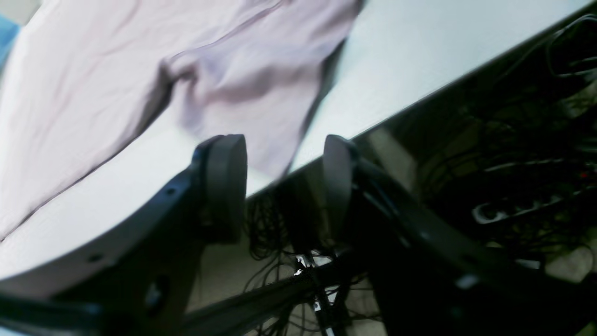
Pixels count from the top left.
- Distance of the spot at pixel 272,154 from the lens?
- 0.213 m
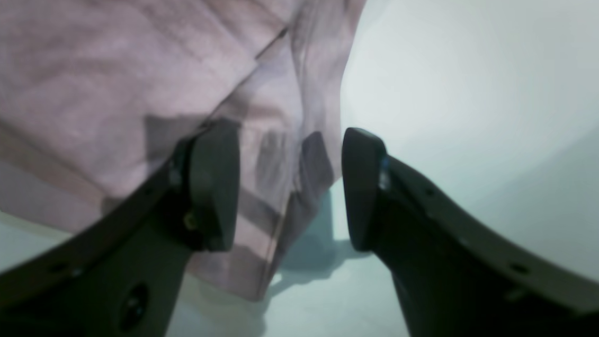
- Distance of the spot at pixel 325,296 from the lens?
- 0.194 m
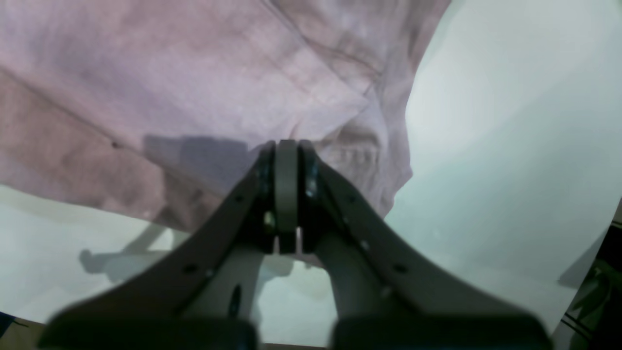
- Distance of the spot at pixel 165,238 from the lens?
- 0.170 m
